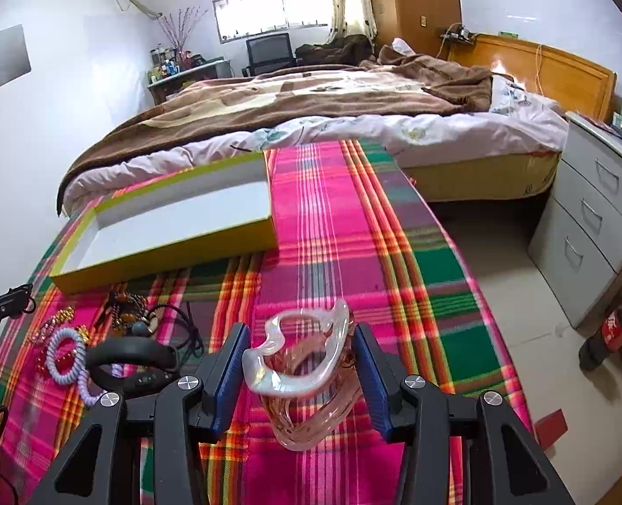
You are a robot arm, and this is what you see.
Operator: Give me the depth of point (309, 78).
Options: 141 centimetres | 302 centimetres | 66 centimetres
Robot: 141 centimetres
Operator: Give me the depth of point (222, 86).
Options: 27 centimetres | 56 centimetres | 119 centimetres
Robot: 119 centimetres
Operator: Give me the depth of point (78, 317).
Options: 43 centimetres | 20 centimetres
Robot: 20 centimetres
Operator: Give me the depth of point (215, 472).
Options: 23 centimetres | 11 centimetres | 48 centimetres | 5 centimetres
Robot: 11 centimetres
Operator: Give me the depth of point (361, 259).
Options: 41 centimetres | 12 centimetres | 6 centimetres | 22 centimetres
Robot: 22 centimetres
Operator: Give me the depth of point (187, 334).
Options: 18 centimetres | 9 centimetres | 5 centimetres
Robot: 18 centimetres
Operator: Say the depth of point (393, 129).
Options: 96 centimetres | 62 centimetres
Robot: 62 centimetres
Operator: Determine the distance from point (222, 86) to point (215, 472).
Options: 311 centimetres | 153 centimetres
Robot: 153 centimetres
